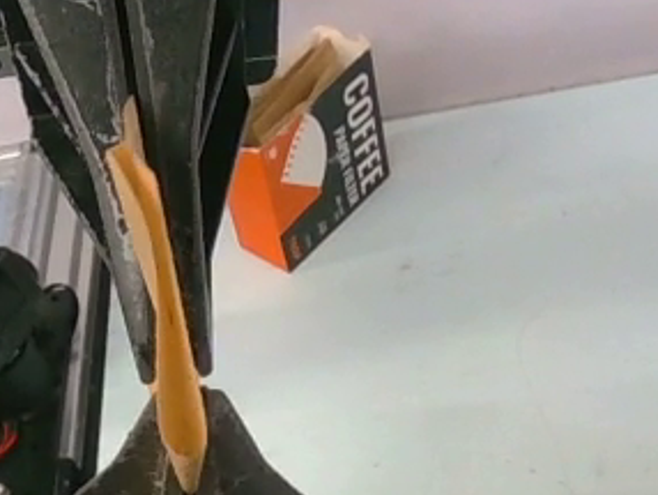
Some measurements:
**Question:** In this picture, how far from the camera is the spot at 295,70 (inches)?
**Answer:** ~27.4in.

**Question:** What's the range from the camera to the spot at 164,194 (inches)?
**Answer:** ~6.3in.

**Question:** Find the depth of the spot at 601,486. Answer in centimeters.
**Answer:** ~56.9cm.

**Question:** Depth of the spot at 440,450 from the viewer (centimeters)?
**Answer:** ~59.8cm.

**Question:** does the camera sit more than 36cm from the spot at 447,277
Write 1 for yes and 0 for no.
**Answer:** 1

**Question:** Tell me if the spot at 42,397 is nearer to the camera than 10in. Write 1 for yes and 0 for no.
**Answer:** 0

